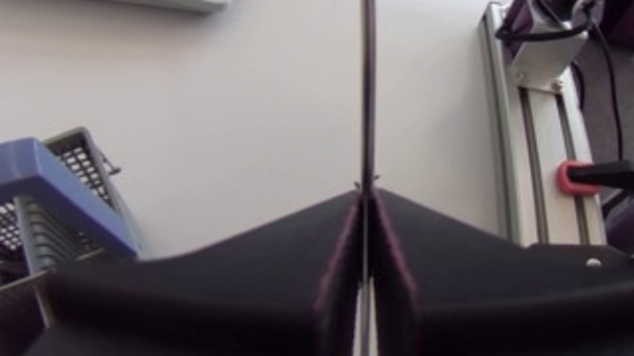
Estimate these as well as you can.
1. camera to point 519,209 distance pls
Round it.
32 centimetres.
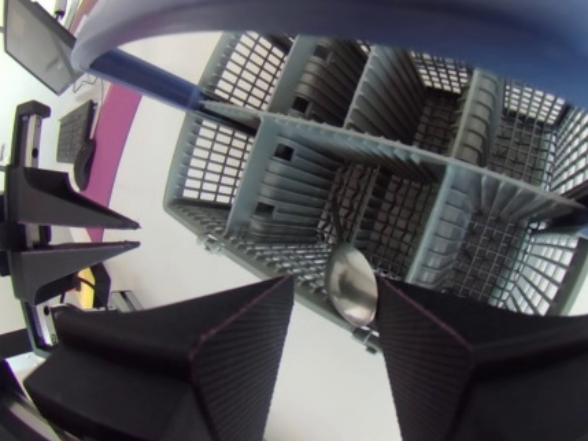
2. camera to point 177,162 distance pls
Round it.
20 centimetres.
